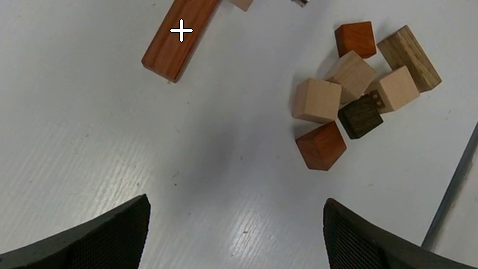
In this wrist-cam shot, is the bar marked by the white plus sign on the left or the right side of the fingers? left
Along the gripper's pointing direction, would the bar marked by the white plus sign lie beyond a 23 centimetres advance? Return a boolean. false
